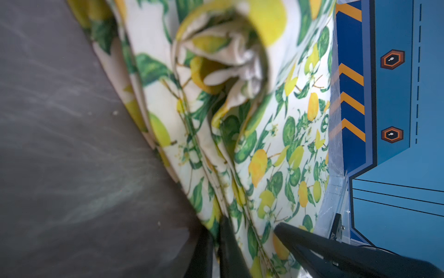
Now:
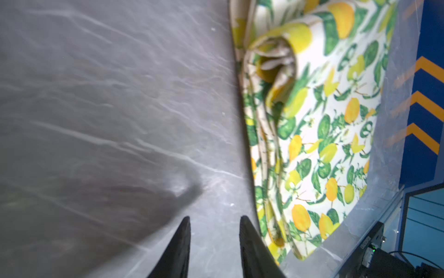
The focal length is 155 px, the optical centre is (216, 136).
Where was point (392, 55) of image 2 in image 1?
hidden
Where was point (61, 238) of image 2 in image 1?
out of view
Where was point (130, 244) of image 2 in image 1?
out of view
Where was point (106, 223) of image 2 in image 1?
out of view
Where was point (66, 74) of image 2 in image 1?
out of view
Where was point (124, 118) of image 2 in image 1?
out of view
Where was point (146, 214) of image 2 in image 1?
out of view
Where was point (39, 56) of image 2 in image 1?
out of view
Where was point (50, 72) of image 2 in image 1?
out of view
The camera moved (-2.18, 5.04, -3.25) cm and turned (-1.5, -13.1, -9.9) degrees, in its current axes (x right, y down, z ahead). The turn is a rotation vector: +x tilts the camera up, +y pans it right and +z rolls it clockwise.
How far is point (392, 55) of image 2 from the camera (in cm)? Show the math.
Match in image 1: hidden, so can't triangulate
Depth by eye ≈ 28.5 cm
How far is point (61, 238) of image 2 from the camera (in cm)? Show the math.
Match in image 1: out of view, so can't triangulate
Depth by eye ≈ 7.6 cm
